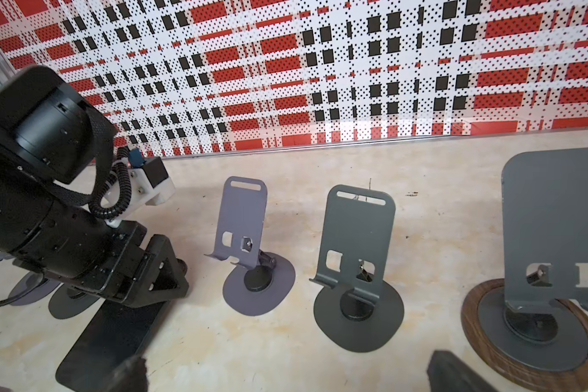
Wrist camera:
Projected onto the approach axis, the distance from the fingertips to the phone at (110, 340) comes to 16 cm.
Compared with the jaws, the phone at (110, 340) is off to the left.
